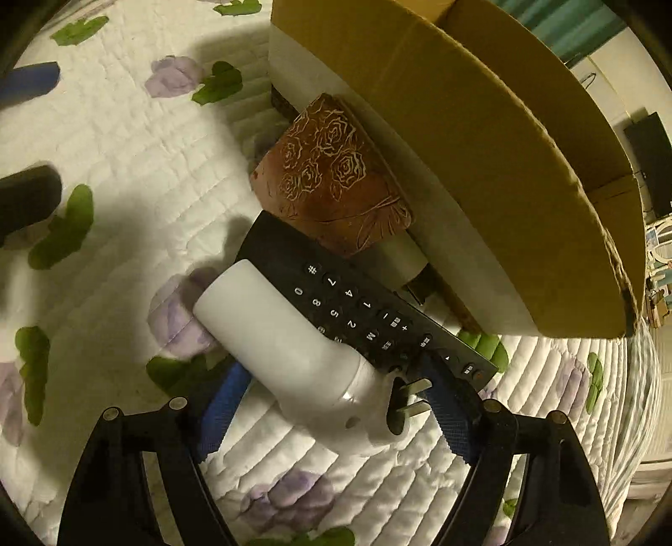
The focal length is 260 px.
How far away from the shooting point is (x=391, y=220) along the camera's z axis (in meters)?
0.099

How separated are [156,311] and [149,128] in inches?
3.99

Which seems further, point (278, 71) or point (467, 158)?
point (278, 71)

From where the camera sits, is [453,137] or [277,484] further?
[277,484]

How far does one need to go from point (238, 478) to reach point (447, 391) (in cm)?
10.1

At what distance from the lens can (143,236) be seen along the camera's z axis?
0.326 feet

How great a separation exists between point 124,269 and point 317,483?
0.454ft

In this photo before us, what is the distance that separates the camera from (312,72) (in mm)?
87

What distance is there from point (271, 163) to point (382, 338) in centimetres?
9.9

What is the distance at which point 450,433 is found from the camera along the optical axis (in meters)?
0.071

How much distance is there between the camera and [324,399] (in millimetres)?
84

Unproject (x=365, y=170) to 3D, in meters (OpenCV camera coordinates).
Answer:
(0.012, -0.044, 0.095)

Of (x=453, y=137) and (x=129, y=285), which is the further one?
(x=129, y=285)

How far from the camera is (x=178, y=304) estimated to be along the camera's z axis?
0.338 ft

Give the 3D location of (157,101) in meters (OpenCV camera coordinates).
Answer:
(-0.105, -0.106, 0.097)

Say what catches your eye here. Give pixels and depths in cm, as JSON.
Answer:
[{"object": "brown rose-patterned case", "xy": [332, 176], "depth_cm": 10.2}, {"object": "cardboard box", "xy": [482, 138], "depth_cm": 5.8}, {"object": "black remote control", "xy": [358, 305], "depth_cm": 10.9}]

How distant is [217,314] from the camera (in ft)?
0.282

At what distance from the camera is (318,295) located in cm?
10.9
